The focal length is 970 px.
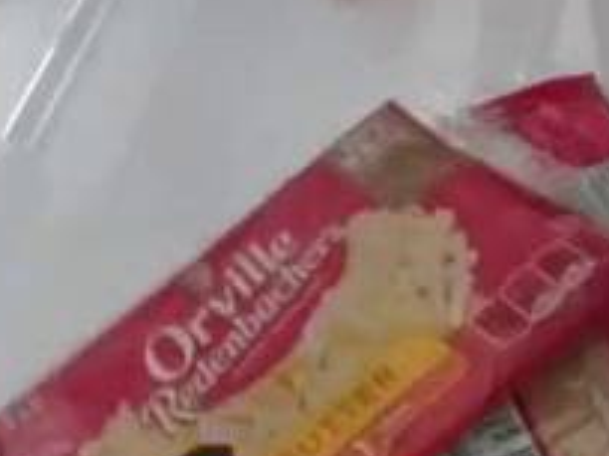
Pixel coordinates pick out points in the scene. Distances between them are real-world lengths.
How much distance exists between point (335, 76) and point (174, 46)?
0.276ft

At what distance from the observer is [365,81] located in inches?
14.18

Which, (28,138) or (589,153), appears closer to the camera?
(589,153)

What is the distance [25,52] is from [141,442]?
0.255 m

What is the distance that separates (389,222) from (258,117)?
11.8cm

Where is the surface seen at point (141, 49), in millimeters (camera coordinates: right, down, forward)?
(-68, -74, 421)

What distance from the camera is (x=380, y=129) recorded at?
28.4cm

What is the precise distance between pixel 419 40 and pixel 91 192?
0.134 m

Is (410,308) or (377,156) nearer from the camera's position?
(410,308)

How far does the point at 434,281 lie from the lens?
0.797 ft

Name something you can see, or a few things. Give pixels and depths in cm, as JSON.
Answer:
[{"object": "butter packet", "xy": [297, 371], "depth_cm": 24.2}]

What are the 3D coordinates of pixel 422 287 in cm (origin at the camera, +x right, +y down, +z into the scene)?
(3.0, 1.5, 24.3)

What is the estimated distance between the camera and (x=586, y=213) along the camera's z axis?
10.22 inches

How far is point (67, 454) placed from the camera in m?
0.256

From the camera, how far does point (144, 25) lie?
43.4cm

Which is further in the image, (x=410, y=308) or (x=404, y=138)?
(x=404, y=138)

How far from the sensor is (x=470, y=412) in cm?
22.1

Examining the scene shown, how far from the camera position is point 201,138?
366 mm
